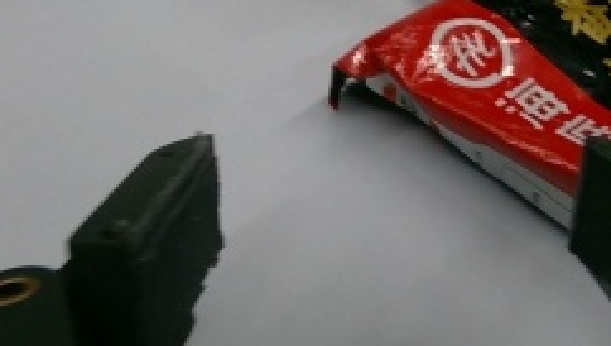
What depth does the camera see the spot at pixel (6, 44) at in cm? Just the number. Answer: 25.5
Let me check the distance from the spot at pixel (6, 44) to the spot at pixel (296, 173). In cm, please. Just the number. Answer: 15.9
how far behind the spot at pixel (559, 243), depth-wise, is the spot at pixel (289, 69) in cm? Just the number. Answer: 6.6
What depth would a depth sensor at the camera report for the spot at pixel (296, 173) in cm? Just the number. Answer: 18.9
Is the spot at pixel (172, 271) nearer the camera than the spot at pixel (299, 248), or is it the reverse? Answer: spot at pixel (172, 271)
Range to the spot at pixel (400, 231) in cm? Just the number. Answer: 16.9
Based on this photo, what's the distance between the spot at pixel (559, 243) and the spot at pixel (289, 69) in cm? Just the number. Answer: 12.4
